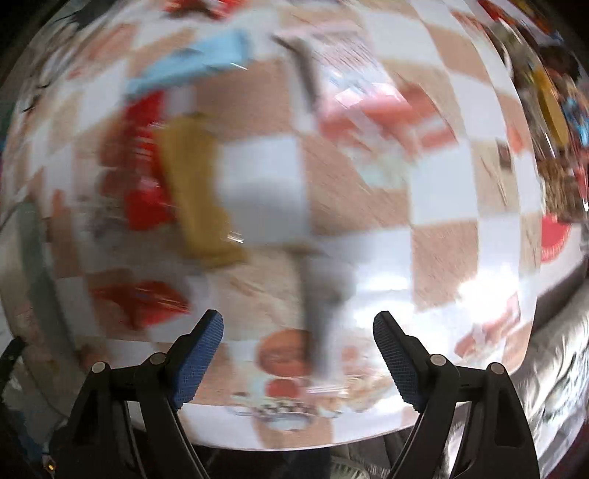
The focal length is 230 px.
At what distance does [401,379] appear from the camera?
0.233ft

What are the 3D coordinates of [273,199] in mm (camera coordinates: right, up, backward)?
(-14, 29, -127)

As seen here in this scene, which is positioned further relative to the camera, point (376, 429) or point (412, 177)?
point (376, 429)

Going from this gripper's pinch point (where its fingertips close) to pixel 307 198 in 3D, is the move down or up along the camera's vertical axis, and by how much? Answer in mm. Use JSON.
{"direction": "up", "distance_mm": 67}

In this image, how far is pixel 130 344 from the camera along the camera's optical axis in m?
0.146

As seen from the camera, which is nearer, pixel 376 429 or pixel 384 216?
pixel 384 216

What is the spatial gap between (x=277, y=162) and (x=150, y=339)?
163 millimetres

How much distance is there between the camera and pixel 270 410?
158 mm

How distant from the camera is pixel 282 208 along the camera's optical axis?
0.128 metres

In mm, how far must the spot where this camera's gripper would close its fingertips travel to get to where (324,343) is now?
34

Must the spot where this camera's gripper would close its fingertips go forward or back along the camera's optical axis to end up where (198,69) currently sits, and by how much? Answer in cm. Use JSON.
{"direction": "back", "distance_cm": 2.5}

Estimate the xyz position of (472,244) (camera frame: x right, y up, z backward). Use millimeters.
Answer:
(129, 5, -132)

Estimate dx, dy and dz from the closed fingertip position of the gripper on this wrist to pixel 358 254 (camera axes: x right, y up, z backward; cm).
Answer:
(3.6, 3.4, -0.4)

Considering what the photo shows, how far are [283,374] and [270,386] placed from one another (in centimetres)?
1.7

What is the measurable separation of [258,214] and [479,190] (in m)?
0.159

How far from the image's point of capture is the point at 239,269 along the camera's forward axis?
134 mm

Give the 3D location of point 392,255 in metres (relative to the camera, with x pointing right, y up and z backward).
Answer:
(0.059, -0.003, -0.133)

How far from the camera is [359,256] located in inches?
5.25

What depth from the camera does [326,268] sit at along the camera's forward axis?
0.134 metres

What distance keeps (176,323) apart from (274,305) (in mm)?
75

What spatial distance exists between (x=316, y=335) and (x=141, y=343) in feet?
0.472

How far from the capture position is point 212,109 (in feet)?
0.377

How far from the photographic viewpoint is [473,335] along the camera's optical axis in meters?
0.146

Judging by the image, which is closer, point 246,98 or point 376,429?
point 246,98

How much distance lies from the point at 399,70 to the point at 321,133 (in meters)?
0.081
